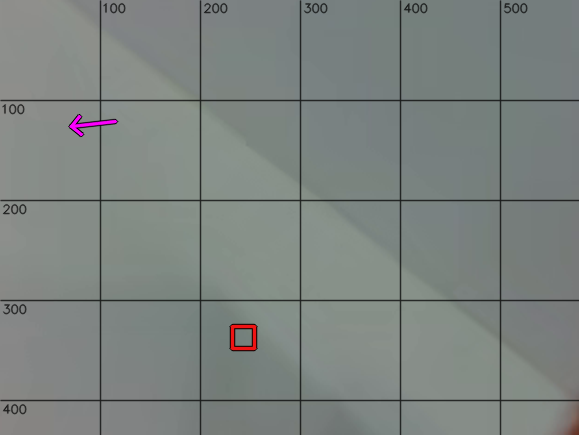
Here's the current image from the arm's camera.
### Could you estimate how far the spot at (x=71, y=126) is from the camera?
32.3 cm

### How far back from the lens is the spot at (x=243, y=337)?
33.4 cm

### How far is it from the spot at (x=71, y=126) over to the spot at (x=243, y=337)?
7.9 cm

